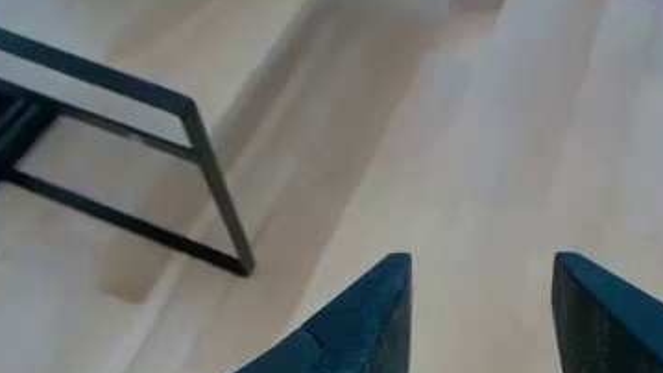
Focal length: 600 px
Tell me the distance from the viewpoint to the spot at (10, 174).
473 millimetres
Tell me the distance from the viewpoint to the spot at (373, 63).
517 millimetres
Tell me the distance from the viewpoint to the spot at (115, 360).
398 millimetres
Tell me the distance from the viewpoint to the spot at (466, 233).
429 millimetres
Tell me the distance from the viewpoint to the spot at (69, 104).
317 millimetres
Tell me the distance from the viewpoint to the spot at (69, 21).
347 millimetres
